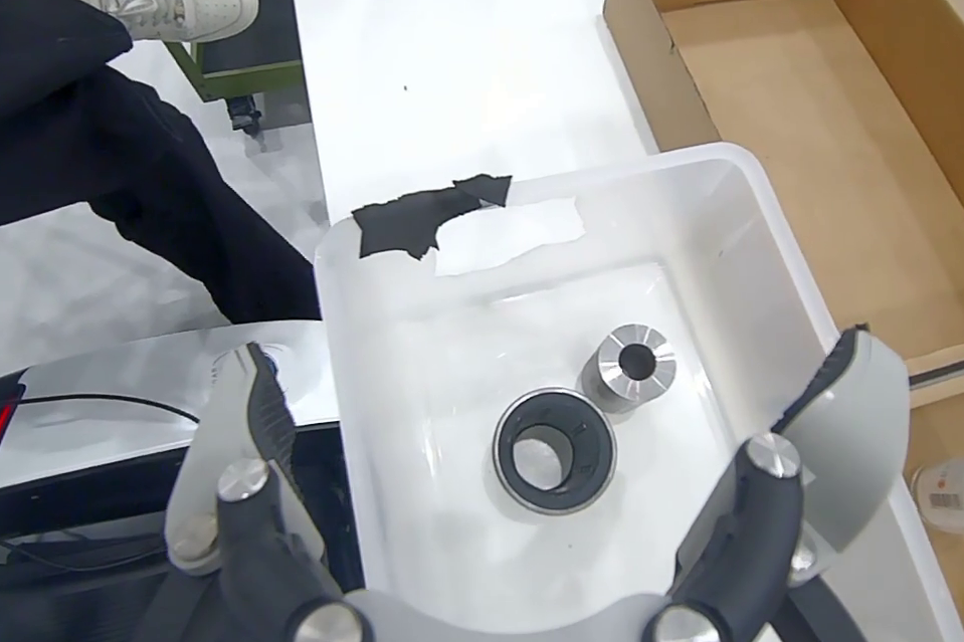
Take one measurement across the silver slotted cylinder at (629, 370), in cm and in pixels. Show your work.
Real size ≈ 3.6 cm
Edges: (601, 342), (656, 397)
Size in the image = √((656 − 601)² + (397 − 342)²) = 78 px
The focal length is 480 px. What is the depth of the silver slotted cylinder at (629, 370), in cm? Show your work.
Distance from the camera = focal length × real size ÷ size in the image = 480 × 3.6 ÷ 78 = 22.2 cm
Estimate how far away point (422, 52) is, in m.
0.352
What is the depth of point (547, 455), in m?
0.263
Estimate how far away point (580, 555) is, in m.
0.246
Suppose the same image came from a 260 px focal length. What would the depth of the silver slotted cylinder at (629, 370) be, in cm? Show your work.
Distance from the camera = focal length × real size ÷ size in the image = 260 × 3.6 ÷ 78 = 12.0 cm
